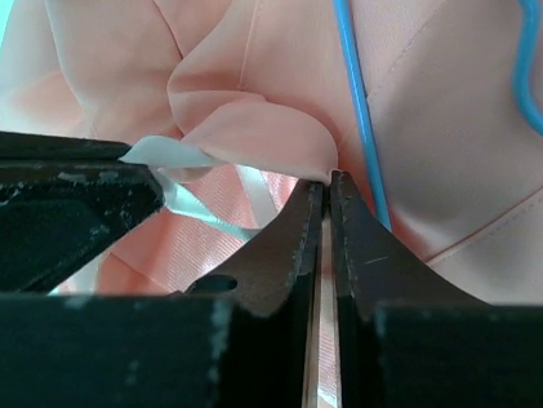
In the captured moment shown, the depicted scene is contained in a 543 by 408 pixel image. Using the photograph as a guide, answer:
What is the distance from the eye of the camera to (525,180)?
0.452 feet

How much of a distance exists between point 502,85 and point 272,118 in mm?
71

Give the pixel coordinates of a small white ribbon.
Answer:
(167, 151)

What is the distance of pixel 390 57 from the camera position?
0.144 metres

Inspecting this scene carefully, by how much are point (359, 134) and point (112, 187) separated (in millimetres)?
79

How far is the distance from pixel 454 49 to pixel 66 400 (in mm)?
130

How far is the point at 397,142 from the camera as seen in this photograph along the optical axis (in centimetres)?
15.2

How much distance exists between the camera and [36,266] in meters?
0.110

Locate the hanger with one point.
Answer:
(346,36)

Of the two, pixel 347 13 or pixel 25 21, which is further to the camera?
pixel 25 21

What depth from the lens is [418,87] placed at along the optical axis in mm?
142

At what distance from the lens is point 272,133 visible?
0.529 ft

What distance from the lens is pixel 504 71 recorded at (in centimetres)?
13.1

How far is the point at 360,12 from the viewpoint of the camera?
14.6 cm

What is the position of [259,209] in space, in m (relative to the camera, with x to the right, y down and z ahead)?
(-0.003, 0.002, 0.167)

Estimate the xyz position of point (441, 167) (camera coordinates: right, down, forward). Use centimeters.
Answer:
(5.1, -1.1, 14.7)

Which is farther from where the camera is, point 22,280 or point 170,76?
point 170,76

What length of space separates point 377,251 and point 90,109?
5.73 inches

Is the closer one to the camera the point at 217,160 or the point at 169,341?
the point at 169,341
